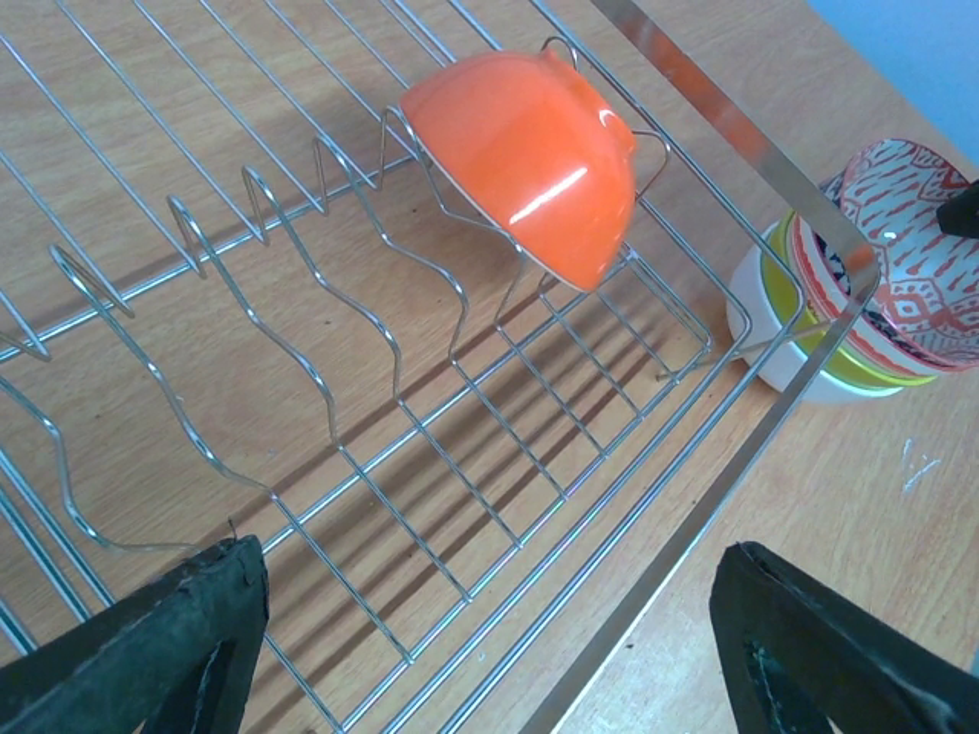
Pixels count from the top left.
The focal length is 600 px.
is the orange bowl at 511,123 less than 4.2 centimetres across
Yes or no?
Answer:
no
To place the dish rack at 617,383 at the orange bowl at 511,123, would a person move it down or up in the picture?
Answer:
up
Answer farther or closer: relative to the camera, which way must the dish rack at 617,383 move to reach the orange bowl at 511,123?
Answer:
closer
